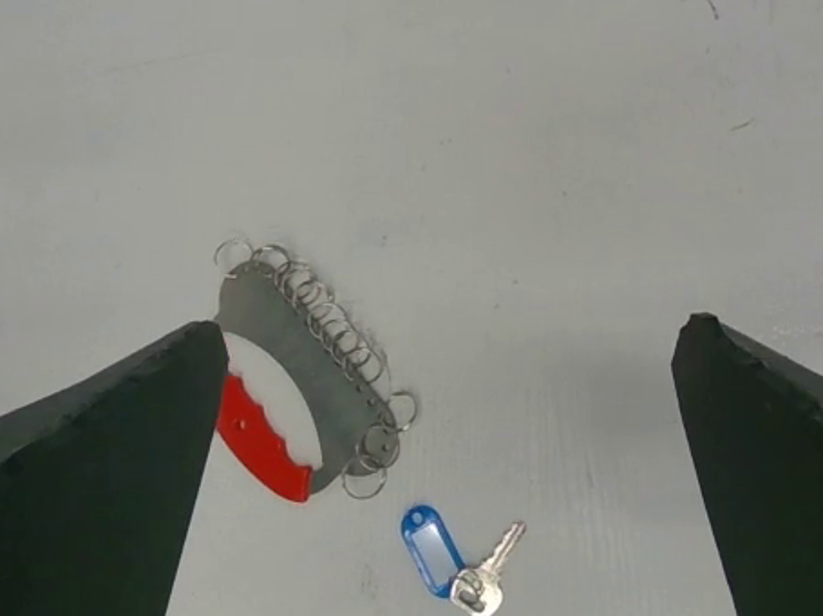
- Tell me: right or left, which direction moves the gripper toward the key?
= right
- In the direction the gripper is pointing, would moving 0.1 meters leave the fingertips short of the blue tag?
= No
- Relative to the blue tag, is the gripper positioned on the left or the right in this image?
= right
